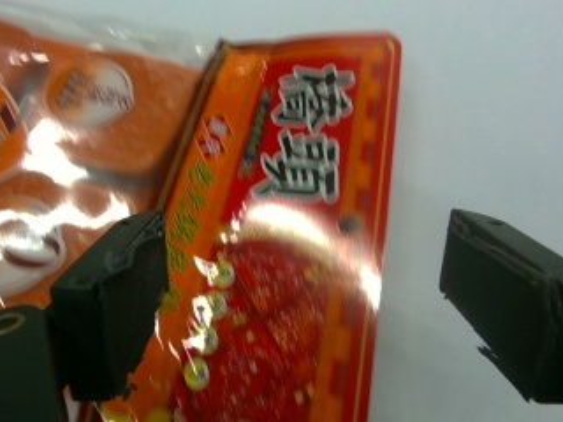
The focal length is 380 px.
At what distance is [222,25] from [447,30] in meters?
0.119

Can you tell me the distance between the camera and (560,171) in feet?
0.560

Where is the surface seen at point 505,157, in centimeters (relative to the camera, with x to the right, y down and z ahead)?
(10.0, -2.4, 17.2)

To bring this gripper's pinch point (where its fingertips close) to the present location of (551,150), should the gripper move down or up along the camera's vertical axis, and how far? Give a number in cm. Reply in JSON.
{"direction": "up", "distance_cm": 3.4}

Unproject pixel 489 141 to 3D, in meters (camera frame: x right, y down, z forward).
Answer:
(0.095, -0.032, 0.175)

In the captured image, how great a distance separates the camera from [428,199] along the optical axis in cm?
16.3

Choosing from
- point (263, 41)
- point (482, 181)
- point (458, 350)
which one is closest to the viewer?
point (458, 350)

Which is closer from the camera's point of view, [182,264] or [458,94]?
[182,264]

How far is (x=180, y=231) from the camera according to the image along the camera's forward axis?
0.151 m

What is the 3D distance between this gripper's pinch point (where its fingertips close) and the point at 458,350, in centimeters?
8.1

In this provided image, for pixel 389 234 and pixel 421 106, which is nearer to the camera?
pixel 389 234

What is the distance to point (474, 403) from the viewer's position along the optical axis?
136 mm

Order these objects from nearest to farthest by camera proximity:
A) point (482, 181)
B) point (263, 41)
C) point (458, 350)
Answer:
point (458, 350), point (482, 181), point (263, 41)

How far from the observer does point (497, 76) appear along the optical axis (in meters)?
0.191

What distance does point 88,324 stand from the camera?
6.4cm

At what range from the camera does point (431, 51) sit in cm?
19.6

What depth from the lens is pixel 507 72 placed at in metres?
0.192

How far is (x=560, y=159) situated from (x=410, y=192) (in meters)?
0.072

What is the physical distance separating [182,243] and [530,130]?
0.539 ft

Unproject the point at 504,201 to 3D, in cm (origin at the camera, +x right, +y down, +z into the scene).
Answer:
(9.4, -0.4, 16.4)

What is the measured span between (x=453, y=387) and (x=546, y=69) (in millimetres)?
162

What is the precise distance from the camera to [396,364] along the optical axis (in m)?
0.141

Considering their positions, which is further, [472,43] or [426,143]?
[472,43]

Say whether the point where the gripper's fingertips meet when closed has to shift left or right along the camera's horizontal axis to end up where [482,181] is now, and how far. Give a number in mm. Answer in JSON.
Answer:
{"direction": "right", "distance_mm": 81}

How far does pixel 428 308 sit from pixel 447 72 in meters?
0.117

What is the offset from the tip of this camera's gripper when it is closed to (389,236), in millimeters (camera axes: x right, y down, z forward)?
(38, 4, 44)
